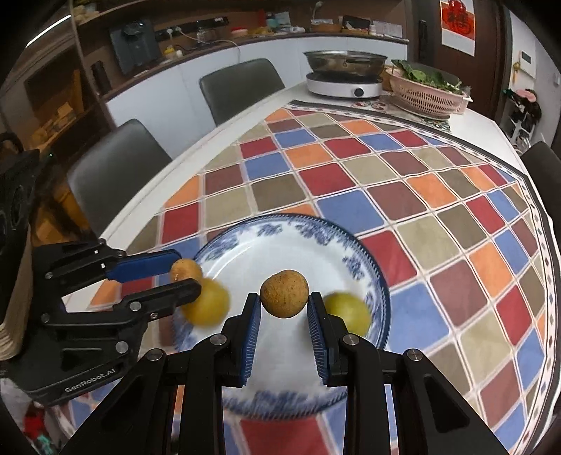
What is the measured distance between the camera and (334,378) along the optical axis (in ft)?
0.206

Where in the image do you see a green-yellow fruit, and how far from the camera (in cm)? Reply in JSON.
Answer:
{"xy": [348, 312], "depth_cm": 14.8}

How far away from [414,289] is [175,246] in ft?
0.991

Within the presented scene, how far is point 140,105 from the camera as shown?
2.065 ft

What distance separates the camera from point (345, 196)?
28.3 centimetres

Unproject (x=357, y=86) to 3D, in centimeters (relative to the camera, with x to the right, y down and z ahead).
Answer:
(20.2, -42.6, 45.7)

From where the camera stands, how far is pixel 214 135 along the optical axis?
1.566ft

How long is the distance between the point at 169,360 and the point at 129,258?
10.1 cm

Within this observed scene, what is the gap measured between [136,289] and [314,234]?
9.77 inches

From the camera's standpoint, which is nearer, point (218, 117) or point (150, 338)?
point (150, 338)

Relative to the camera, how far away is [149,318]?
3.81 inches

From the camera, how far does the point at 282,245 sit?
243mm

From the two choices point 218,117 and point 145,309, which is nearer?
point 145,309

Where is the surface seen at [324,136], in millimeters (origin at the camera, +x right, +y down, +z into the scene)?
(81, -211, 393)

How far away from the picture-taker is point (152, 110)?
2.263ft

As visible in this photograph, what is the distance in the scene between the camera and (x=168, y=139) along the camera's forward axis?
82.9 cm

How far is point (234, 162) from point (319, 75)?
45.1cm

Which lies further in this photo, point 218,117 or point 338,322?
point 218,117
